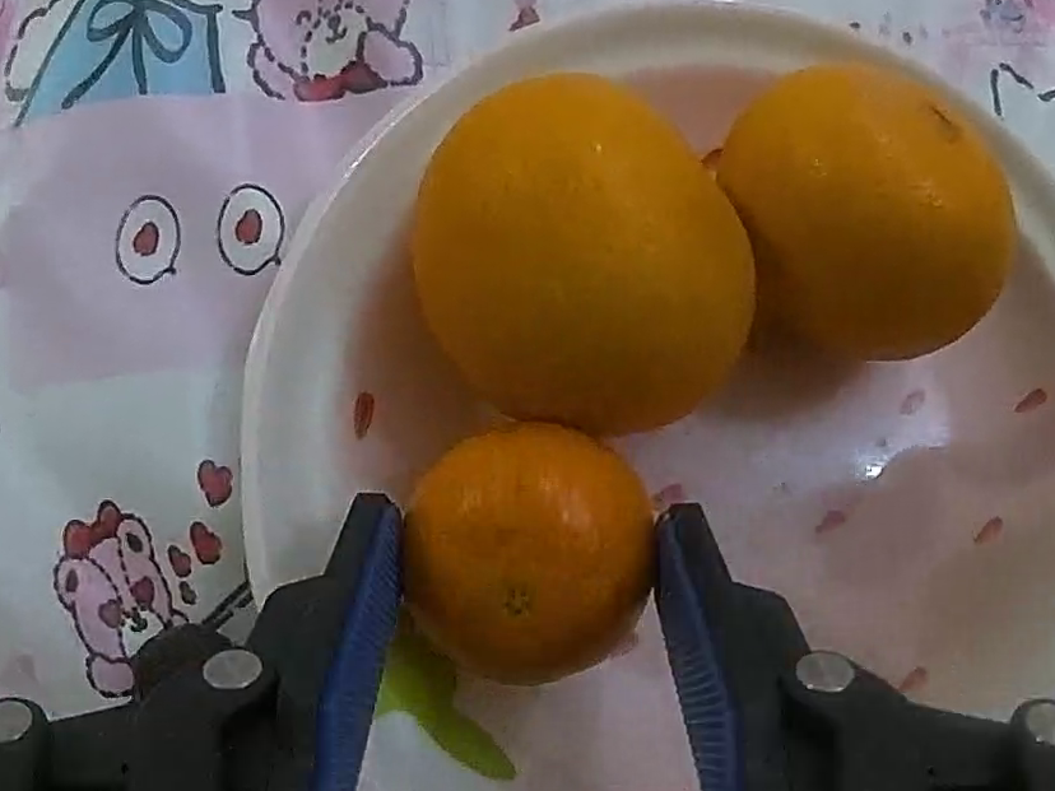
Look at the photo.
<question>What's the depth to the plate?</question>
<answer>15.6cm from the camera.</answer>
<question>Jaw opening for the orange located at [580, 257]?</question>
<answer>I'd estimate 5.2cm.</answer>
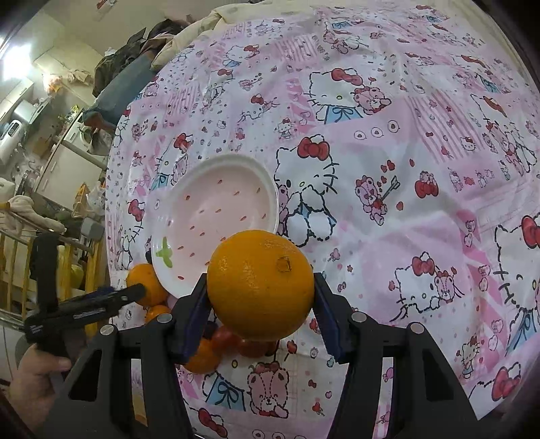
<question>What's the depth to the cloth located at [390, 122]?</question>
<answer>18.9cm from the camera.</answer>
